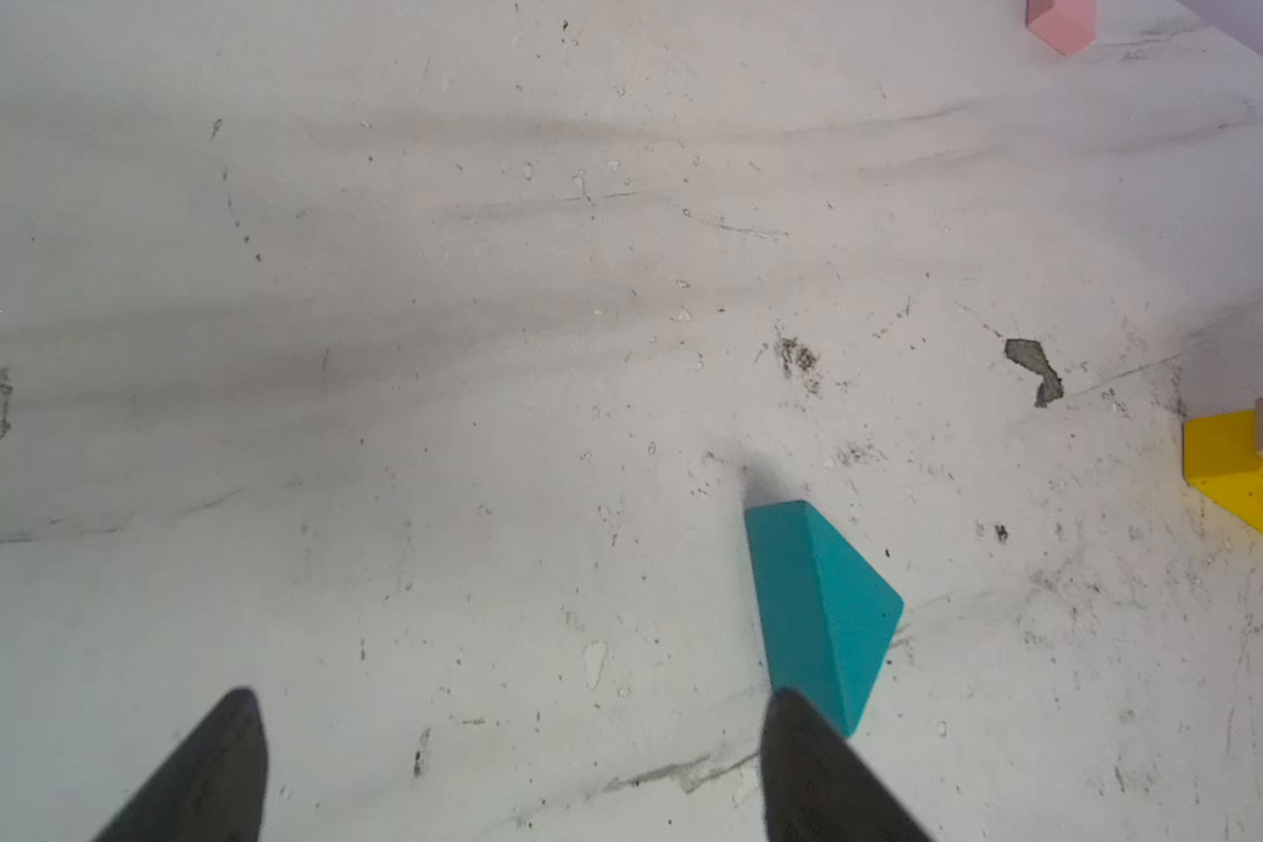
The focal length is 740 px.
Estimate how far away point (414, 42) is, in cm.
24.9
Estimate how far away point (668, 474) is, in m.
0.233
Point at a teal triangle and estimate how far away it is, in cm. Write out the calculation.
Location: (822, 606)
Endpoints: (762, 627), (902, 605)
Size in the image = sqrt((902 - 762)**2 + (627 - 605)**2) = 142 px
Physical size ~ 3.9 cm
Depth = focal length * physical size / size in the image = 740 * 3.9 / 142 = 20.3 cm
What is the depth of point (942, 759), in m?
0.235
